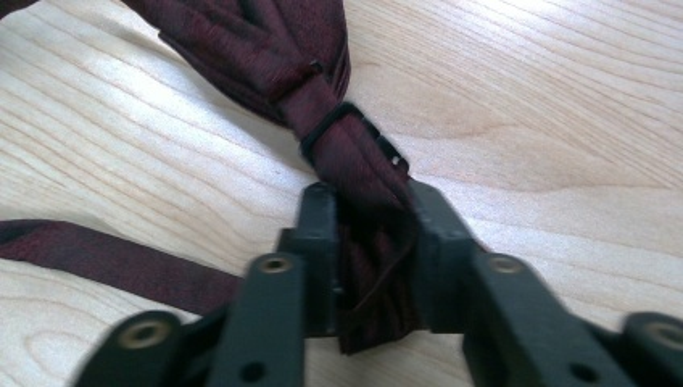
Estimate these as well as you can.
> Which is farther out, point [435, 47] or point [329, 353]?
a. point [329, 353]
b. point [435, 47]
b.
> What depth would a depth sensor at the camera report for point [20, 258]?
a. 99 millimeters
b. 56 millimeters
a.
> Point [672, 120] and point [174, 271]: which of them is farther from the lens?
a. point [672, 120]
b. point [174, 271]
a.
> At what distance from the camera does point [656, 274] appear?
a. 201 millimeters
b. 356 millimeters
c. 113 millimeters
c.
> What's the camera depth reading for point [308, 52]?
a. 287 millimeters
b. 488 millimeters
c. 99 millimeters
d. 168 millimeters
c.
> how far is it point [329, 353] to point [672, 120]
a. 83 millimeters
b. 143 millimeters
b.
